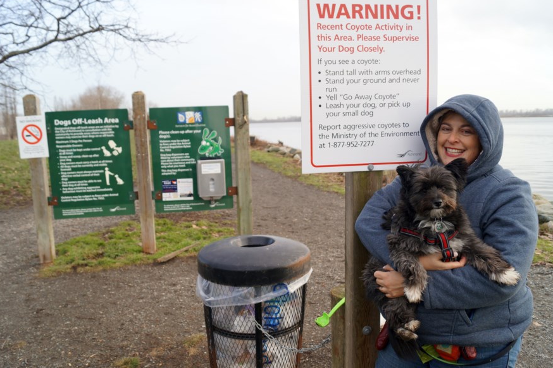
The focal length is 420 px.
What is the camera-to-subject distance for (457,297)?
6.60 feet

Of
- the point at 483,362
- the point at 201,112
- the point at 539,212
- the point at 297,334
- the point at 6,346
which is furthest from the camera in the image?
the point at 201,112

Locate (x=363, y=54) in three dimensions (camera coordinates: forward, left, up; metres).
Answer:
(2.40, -0.49, 0.73)

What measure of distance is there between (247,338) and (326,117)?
5.34 ft

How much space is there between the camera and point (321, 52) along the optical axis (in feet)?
7.72

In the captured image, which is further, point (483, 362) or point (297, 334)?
point (297, 334)

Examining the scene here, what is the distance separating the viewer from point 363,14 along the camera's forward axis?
7.77 ft

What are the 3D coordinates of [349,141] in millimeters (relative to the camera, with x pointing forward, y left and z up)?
(2457, -426, 249)

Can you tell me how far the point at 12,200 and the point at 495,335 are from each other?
1170 cm

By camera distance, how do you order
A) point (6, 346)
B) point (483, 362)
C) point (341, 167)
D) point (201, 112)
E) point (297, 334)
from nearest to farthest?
point (483, 362) < point (341, 167) < point (297, 334) < point (6, 346) < point (201, 112)

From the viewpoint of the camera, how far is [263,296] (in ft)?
9.25

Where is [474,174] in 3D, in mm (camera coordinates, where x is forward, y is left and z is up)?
(2199, -1031, 51)

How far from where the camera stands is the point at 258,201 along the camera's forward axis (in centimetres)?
1164

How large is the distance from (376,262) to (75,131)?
553 centimetres

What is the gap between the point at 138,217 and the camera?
9698 millimetres

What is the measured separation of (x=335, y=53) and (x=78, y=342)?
375cm

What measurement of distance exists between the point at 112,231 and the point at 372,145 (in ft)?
22.8

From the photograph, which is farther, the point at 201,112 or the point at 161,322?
the point at 201,112

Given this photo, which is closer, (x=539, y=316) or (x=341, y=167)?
(x=341, y=167)

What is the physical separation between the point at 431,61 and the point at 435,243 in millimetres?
1100

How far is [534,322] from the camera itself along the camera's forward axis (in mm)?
4193

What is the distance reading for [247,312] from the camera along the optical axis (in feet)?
9.55

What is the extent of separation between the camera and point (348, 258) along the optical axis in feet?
8.67
